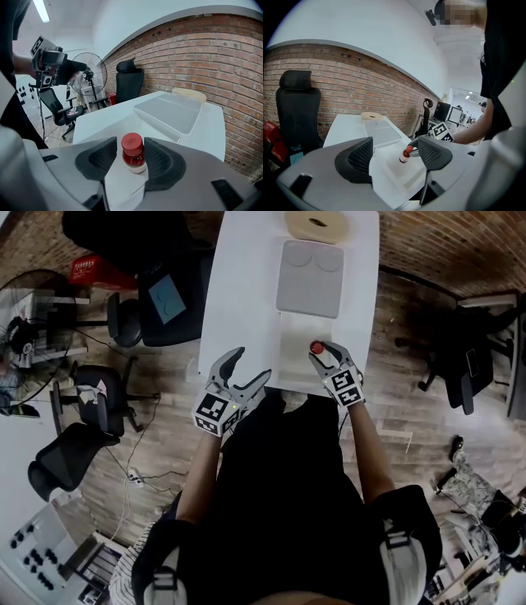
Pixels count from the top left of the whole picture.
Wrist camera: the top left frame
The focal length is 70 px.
Q1. Could you estimate how far the small bottle seen at (133, 156) is from the camera? Answer in a sentence.
A1. I'd estimate 9.6 cm.

Q2. Could you estimate how far the surface at (187, 66) is from the camera? Answer in a sentence.
A2. I'd estimate 45.7 cm.

Q3. Could you estimate how far the surface at (116, 85) is from the camera? Answer in a sentence.
A3. I'd estimate 171.6 cm.

Q4. Could you estimate how far the surface at (64, 119) is from the camera? Answer in a sentence.
A4. I'd estimate 85.4 cm.

Q5. Could you estimate how far the surface at (161, 129) is from the camera? Answer in a sentence.
A5. I'd estimate 20.0 cm.

Q6. Could you estimate how far the surface at (183, 51) is from the camera? Answer in a sentence.
A6. I'd estimate 43.4 cm.

